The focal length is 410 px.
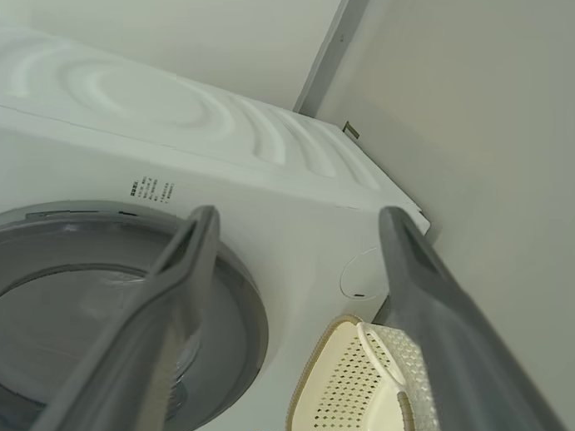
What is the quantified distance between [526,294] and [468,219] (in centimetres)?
12.8

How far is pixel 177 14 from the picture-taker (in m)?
0.85

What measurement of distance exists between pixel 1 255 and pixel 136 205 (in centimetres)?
13.9

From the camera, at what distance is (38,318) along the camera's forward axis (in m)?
0.48

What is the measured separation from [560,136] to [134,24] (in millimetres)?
809

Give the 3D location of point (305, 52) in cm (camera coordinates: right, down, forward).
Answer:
(4.5, -38.9, 95.0)

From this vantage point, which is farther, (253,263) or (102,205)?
(253,263)

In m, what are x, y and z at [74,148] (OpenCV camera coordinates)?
(-0.219, -0.068, 0.409)

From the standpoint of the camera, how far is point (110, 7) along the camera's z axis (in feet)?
2.64

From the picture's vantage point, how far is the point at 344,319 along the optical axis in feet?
1.91

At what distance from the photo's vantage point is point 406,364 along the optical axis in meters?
0.49

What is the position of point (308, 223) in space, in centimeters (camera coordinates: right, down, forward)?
(2.7, 1.1, 53.4)

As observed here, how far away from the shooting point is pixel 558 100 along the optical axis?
0.48 m

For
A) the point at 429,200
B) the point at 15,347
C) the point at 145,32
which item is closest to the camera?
the point at 15,347

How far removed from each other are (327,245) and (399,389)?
196 millimetres

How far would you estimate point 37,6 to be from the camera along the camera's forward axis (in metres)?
0.77

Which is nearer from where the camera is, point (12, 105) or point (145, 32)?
point (12, 105)

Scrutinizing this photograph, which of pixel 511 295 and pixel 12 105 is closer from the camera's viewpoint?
pixel 12 105

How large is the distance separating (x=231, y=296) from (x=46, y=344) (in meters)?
0.24

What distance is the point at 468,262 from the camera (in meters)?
0.57

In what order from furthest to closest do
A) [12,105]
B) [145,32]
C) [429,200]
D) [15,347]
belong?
1. [145,32]
2. [429,200]
3. [15,347]
4. [12,105]

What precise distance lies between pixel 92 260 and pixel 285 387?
17.07 inches

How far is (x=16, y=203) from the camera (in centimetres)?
41.6
